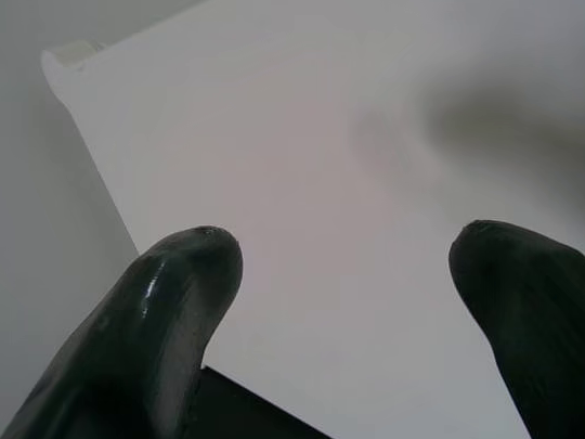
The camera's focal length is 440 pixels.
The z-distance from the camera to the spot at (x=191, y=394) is 7.6 centimetres.
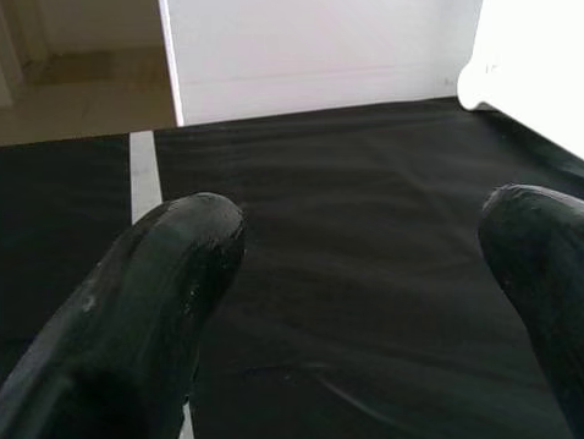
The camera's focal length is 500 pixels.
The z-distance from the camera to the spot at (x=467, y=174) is 43.2 centimetres.
